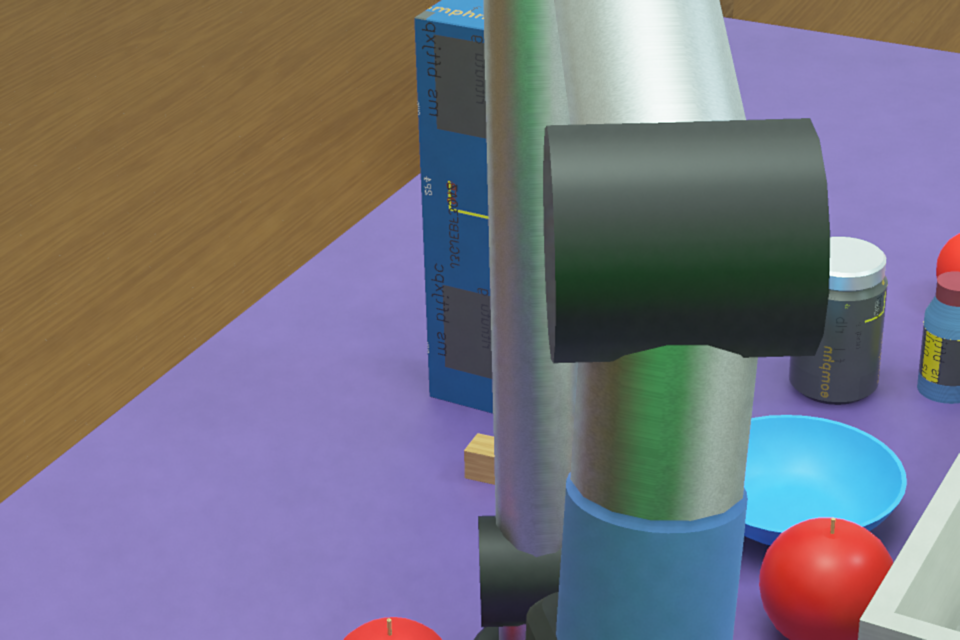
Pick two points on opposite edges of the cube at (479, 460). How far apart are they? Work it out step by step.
True span ≈ 3.3 cm
Edges: (479, 434), (479, 481)
Apparent span = 481 − 434 = 47 px
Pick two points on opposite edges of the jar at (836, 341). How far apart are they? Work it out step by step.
True span ≈ 12.3 cm
Edges: (831, 404), (846, 237)
Apparent span = √((846 − 831)² + (404 − 237)²) = 168 px
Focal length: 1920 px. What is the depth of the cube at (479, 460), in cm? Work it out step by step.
Depth = focal length × true span ÷ apparent span = 1920 × 3.3 ÷ 47 = 134.8 cm
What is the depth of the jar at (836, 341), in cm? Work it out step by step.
Depth = focal length × true span ÷ apparent span = 1920 × 12.3 ÷ 168 = 140.6 cm
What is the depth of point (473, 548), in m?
1.266
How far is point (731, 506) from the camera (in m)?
0.516
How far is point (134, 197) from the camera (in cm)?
319.3
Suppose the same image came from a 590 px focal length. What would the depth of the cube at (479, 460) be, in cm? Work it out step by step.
Depth = focal length × true span ÷ apparent span = 590 × 3.3 ÷ 47 = 41.4 cm
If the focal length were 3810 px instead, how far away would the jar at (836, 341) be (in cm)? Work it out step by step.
Depth = focal length × true span ÷ apparent span = 3810 × 12.3 ÷ 168 = 278.9 cm
